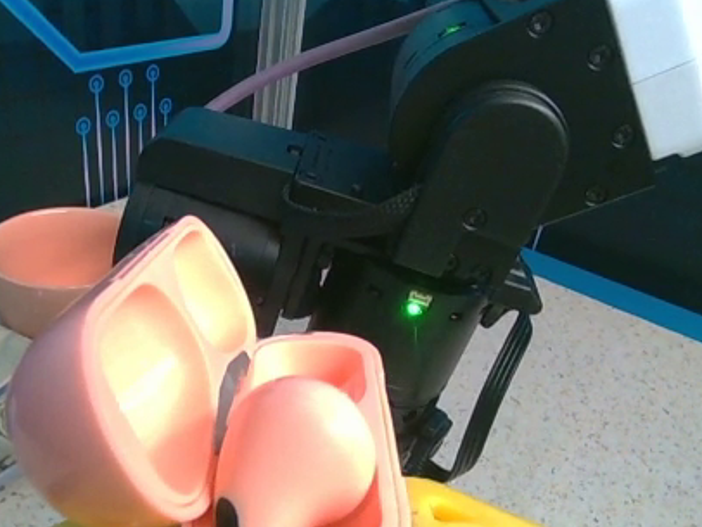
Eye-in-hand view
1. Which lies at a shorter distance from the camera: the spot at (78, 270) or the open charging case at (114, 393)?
open charging case at (114, 393)
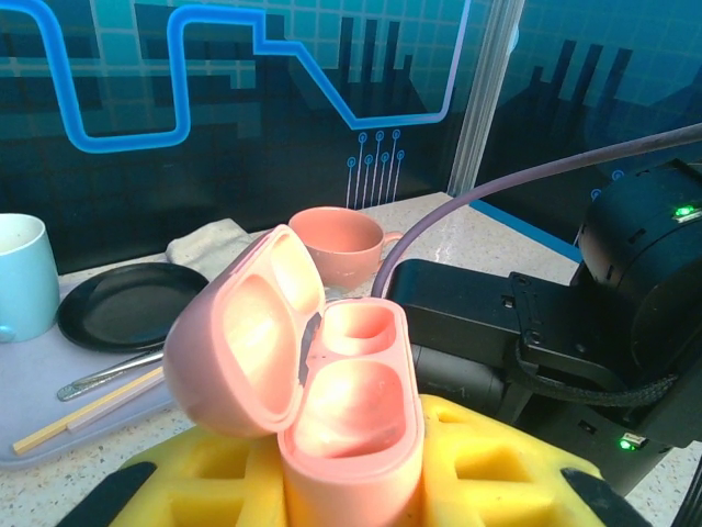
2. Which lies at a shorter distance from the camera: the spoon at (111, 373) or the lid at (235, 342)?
lid
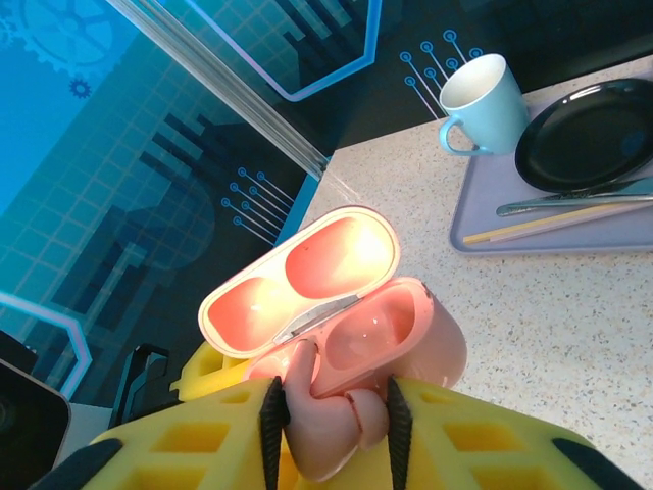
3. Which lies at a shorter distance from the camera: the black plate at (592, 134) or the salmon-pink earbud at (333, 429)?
salmon-pink earbud
